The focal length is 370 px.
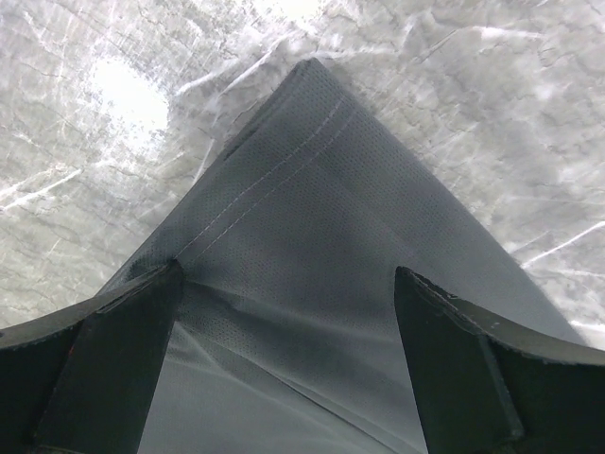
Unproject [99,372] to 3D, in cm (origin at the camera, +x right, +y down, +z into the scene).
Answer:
(-5.0, 3.5, 9.1)

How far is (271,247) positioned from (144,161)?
0.197 ft

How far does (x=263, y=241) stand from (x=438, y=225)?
0.07 metres

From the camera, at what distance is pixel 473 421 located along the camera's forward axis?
80 mm

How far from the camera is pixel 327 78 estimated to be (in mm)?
127

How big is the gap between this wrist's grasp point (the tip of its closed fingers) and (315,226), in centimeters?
2.3

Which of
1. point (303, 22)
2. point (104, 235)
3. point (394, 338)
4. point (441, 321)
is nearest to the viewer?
point (441, 321)

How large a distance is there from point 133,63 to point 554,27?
14.4 cm

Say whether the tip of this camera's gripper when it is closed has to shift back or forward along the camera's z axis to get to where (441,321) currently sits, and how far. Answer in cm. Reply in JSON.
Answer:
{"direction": "back", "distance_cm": 5.1}

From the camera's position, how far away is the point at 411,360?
124 mm

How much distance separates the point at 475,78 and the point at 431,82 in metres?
0.02

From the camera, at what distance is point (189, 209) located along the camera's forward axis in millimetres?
145

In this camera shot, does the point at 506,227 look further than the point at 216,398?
No

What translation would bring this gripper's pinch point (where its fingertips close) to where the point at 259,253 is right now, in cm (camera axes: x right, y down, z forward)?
(-1.2, -0.7, 0.8)

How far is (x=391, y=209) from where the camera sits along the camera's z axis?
5.99 inches

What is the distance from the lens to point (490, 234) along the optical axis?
0.16 meters

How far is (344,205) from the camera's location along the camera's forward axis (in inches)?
5.93

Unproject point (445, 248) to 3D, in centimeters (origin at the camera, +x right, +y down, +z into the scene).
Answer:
(6.3, 0.8, 16.2)

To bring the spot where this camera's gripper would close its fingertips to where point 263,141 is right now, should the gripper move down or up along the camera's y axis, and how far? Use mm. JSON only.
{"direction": "up", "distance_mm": 50}

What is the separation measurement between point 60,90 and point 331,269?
4.81 inches

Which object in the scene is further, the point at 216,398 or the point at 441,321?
the point at 216,398

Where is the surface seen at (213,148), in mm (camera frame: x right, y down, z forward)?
(-33, -30, 137)

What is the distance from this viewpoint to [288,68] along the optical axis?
12.7 centimetres

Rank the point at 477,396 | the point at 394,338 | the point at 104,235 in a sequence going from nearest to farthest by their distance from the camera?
the point at 477,396, the point at 104,235, the point at 394,338

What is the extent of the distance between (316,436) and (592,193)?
7.56 inches

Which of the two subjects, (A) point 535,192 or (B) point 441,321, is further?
(A) point 535,192

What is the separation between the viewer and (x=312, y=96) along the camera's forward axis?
0.13 metres
